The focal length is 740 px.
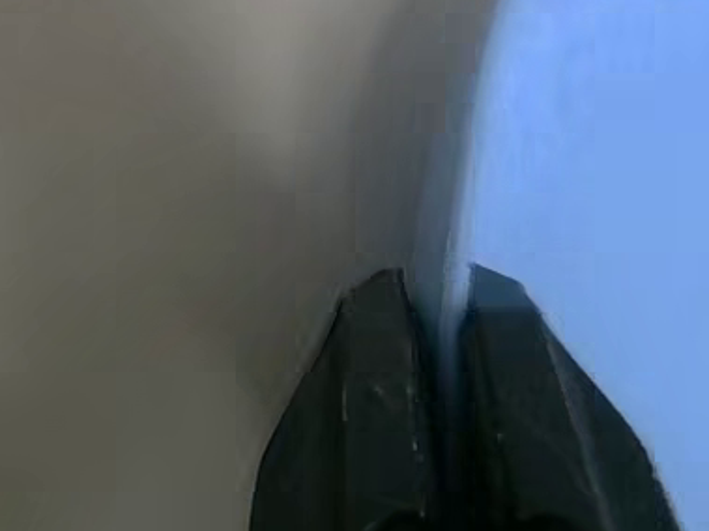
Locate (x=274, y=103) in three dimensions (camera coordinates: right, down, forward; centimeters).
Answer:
(-1.2, -2.4, 10.7)

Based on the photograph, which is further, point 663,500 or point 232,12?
point 232,12

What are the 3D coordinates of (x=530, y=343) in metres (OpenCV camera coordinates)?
(0.017, 0.008, 0.073)

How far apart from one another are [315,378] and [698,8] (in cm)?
13.2

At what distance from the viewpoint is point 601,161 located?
13.0 cm

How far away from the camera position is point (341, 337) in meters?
0.074

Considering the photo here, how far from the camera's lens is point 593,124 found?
5.09 inches

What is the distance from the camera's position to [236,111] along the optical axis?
103 millimetres

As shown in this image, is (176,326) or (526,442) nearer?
(526,442)

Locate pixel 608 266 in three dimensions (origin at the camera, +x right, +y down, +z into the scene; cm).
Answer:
(4.4, 0.0, 12.8)

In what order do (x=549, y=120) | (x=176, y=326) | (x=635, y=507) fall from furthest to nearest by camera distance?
1. (x=549, y=120)
2. (x=176, y=326)
3. (x=635, y=507)

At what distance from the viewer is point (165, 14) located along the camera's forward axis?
0.100 meters

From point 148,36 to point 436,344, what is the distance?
0.057m

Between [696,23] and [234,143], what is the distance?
4.32 inches

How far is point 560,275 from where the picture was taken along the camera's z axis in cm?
11.9

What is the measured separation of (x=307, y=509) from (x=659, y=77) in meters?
0.120

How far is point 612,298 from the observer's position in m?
0.128

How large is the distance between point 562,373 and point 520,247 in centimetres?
4.4

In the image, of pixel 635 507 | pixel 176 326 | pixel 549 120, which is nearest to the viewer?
pixel 635 507

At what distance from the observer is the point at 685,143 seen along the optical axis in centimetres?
15.0

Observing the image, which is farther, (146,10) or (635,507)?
(146,10)

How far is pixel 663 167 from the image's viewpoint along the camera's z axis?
0.143 metres

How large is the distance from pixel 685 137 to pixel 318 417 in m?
0.116
